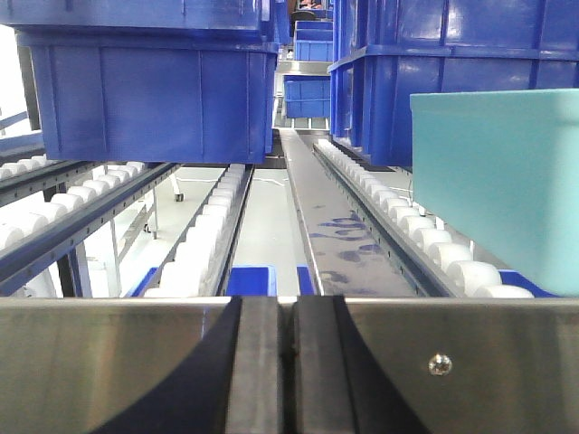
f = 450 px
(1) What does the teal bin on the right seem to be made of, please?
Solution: Plastic
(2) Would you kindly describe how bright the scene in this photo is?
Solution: The scene is brightly lit, with a very bright, washed-out background.
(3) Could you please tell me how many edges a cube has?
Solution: A cube has twelve edges.
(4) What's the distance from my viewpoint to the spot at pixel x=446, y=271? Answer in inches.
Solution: 11.4 inches
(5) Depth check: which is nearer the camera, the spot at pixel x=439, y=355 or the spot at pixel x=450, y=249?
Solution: the spot at pixel x=439, y=355
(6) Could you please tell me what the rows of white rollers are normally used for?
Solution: Sliding or moving items along
